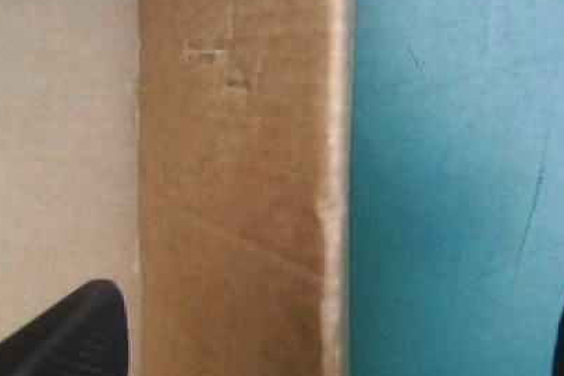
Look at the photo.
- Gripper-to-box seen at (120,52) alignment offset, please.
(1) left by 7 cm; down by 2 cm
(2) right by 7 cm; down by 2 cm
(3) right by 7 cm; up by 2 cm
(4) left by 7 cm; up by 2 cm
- 4
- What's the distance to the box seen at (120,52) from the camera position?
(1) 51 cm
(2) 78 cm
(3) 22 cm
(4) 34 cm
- 3
